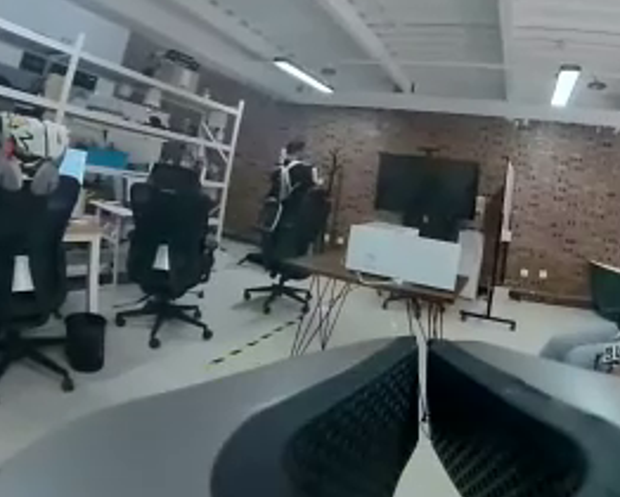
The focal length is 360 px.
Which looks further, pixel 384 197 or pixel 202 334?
pixel 384 197

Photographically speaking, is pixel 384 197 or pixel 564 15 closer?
pixel 564 15

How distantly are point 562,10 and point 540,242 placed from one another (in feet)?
10.083

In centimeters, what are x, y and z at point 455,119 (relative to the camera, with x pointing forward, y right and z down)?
(455.1, 200.7, -180.4)

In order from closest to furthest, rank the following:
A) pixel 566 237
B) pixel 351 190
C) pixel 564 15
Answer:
1. pixel 564 15
2. pixel 566 237
3. pixel 351 190

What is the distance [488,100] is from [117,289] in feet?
16.440

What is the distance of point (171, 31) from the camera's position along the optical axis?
3.686 meters

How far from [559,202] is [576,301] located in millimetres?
1375

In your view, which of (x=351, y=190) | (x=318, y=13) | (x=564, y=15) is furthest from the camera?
(x=351, y=190)

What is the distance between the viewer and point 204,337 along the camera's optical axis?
277.3cm

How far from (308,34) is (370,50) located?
33.62 inches

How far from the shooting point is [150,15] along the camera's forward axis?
11.140 feet

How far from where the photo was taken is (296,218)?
3.286 meters

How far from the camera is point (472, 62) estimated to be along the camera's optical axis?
3331 millimetres

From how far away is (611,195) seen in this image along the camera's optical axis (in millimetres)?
3565

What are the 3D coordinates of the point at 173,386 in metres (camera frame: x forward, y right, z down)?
(2.097, -0.772, 0.775)

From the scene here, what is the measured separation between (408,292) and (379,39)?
3103 mm

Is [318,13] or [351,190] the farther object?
[351,190]

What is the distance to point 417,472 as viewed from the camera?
5.057ft

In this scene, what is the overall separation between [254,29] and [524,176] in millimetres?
4070

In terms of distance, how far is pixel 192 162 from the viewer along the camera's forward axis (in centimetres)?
431.8

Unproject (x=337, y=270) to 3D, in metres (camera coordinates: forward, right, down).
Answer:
(2.111, 0.151, 0.130)

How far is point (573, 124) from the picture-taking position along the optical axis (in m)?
3.722
